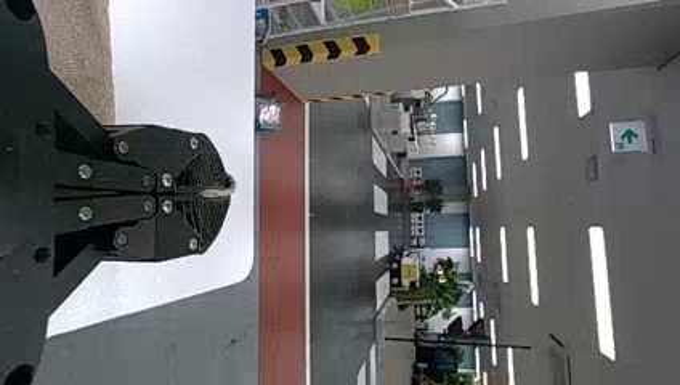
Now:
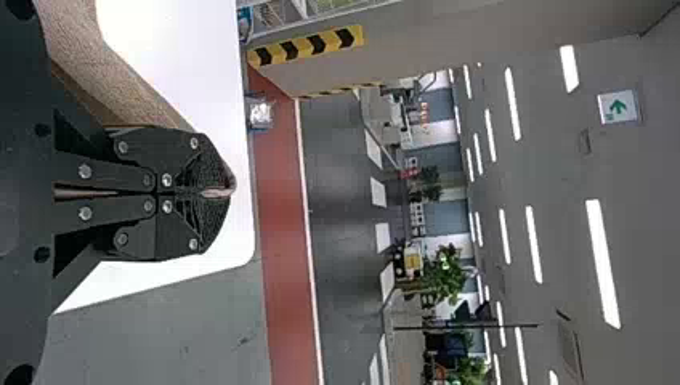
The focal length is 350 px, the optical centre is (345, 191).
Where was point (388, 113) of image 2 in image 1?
[397, 121]
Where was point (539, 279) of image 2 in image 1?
[536, 301]
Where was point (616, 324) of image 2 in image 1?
[610, 355]
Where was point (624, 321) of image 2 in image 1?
[618, 353]
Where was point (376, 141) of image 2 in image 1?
[382, 149]
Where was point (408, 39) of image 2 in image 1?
[423, 52]
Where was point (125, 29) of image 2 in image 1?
[141, 37]
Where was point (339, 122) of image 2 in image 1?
[347, 128]
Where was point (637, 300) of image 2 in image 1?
[634, 333]
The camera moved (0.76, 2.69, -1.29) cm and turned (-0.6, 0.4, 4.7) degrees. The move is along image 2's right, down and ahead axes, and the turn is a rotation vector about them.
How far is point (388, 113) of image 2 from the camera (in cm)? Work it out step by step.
Same point in image 1: (397, 121)
Lens distortion: small
Without the rotation = (397, 121) rotated by (0.6, -0.4, -4.7) degrees = (389, 113)
Shift in x = 389 - 388 = 1 px, too small to triangulate
Estimated depth ≈ 730.0 cm
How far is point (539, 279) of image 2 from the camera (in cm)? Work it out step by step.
Same point in image 1: (536, 301)
Lens distortion: small
Without the rotation = (536, 301) rotated by (0.6, -0.4, -4.7) degrees = (540, 281)
Shift in y = 281 - 279 = 2 px, too small to triangulate
Estimated depth ≈ 572.5 cm
